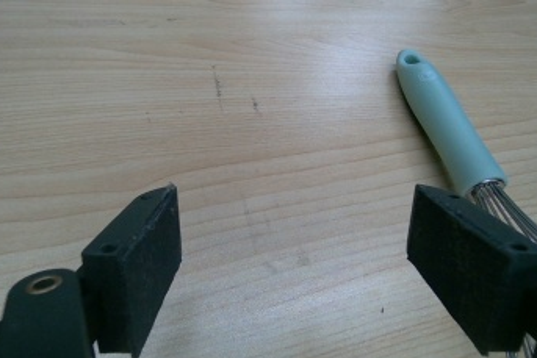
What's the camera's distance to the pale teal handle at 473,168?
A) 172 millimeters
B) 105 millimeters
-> A
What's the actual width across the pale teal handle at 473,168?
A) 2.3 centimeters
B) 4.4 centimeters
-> A
